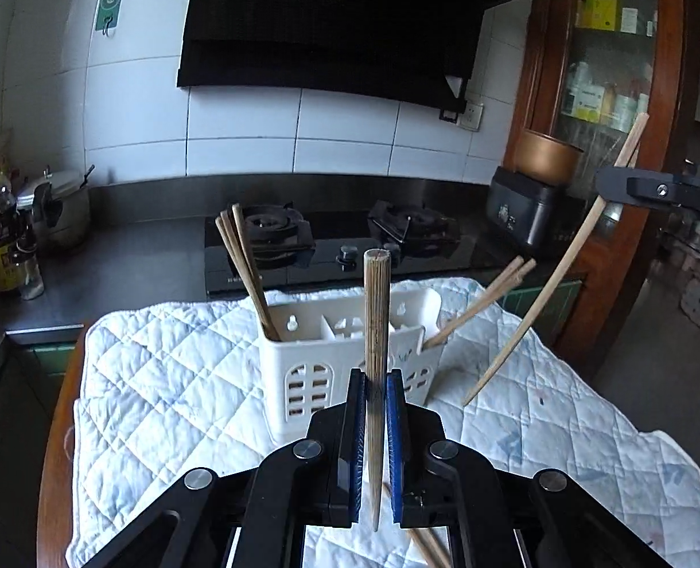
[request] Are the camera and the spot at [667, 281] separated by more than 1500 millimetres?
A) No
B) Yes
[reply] B)
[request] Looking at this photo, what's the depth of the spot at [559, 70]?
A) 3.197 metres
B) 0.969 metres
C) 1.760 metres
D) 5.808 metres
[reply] B)
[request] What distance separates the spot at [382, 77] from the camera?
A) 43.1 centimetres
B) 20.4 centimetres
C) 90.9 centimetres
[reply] C)
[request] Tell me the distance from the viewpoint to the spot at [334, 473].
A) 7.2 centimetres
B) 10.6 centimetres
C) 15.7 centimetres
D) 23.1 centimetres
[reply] A)
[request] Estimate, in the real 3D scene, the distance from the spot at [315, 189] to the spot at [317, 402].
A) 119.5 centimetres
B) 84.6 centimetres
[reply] B)
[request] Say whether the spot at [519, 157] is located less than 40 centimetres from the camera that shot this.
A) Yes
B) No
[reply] B)
